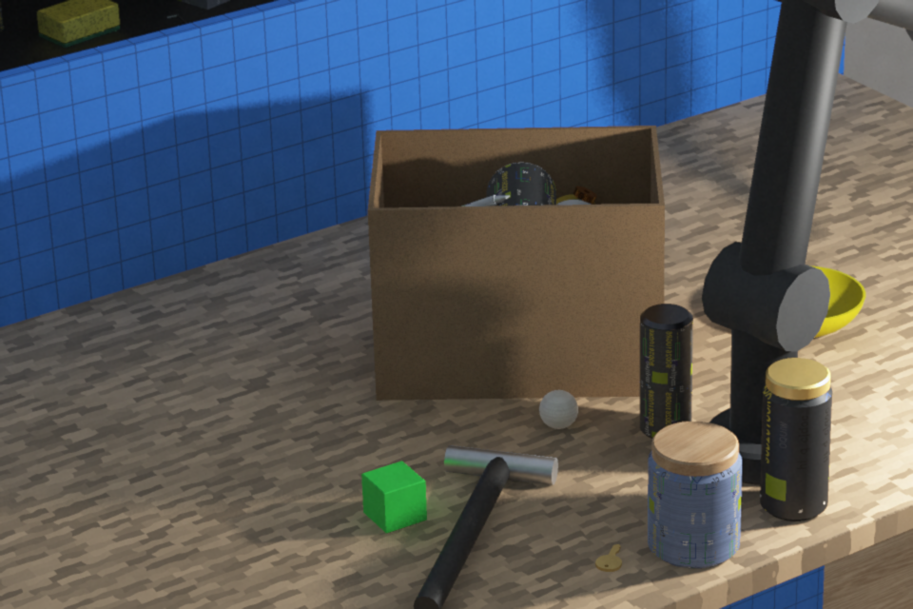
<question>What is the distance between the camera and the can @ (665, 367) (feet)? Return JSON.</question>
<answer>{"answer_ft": 9.3}</answer>
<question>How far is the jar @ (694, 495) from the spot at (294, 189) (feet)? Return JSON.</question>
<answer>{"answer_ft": 2.8}</answer>
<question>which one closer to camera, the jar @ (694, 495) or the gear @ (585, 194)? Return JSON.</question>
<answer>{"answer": "jar"}</answer>
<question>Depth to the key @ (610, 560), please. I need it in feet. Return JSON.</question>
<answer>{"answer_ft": 8.8}</answer>
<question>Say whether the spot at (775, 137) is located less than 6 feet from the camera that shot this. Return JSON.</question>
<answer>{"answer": false}</answer>
